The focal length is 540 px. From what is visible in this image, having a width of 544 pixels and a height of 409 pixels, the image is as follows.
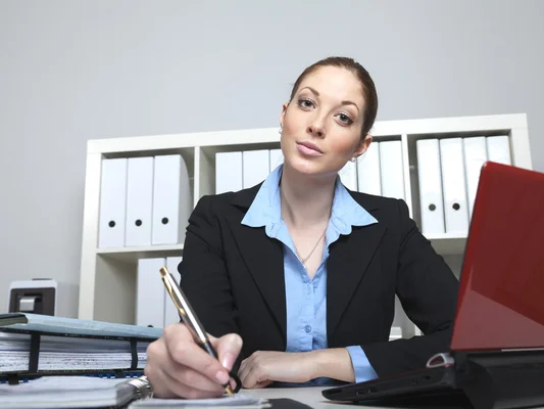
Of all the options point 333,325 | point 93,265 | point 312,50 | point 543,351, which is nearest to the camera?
point 543,351

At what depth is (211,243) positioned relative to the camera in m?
1.26

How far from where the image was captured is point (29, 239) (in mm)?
2609

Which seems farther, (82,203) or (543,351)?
(82,203)

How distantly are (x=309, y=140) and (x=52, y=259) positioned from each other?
1.77 metres

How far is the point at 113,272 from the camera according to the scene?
2184 mm

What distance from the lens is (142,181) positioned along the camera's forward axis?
211 centimetres

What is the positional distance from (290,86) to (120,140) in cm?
87

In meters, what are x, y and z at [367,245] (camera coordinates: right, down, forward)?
(0.23, 0.10, 1.28)

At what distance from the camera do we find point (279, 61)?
261 cm

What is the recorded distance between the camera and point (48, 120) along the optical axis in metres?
2.72

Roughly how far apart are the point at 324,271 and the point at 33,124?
2034mm

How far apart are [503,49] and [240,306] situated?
1.92m

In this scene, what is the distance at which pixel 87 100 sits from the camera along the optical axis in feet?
8.90

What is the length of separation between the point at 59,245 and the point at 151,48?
106cm

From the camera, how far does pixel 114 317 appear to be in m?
2.18

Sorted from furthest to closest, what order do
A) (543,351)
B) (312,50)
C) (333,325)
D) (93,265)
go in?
(312,50) → (93,265) → (333,325) → (543,351)

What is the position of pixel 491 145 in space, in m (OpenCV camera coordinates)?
(0.81, -0.22, 1.99)

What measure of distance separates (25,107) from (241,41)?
44.9 inches

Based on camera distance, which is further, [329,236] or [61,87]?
[61,87]

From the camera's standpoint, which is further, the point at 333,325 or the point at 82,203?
the point at 82,203

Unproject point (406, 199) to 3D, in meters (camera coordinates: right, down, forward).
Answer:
(0.49, -0.02, 1.96)

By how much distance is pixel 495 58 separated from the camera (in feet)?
8.08
